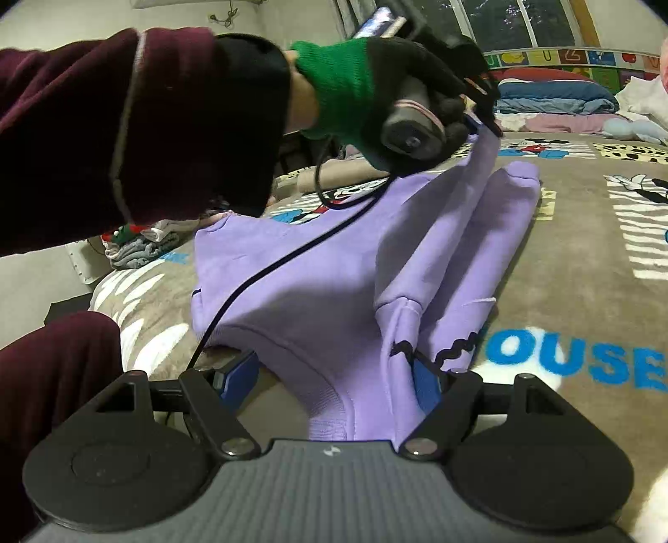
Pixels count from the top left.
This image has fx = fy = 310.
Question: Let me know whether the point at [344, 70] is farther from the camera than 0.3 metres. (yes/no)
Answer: no

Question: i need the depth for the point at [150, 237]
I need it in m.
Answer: 0.572

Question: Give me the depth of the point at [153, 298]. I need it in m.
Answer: 0.382

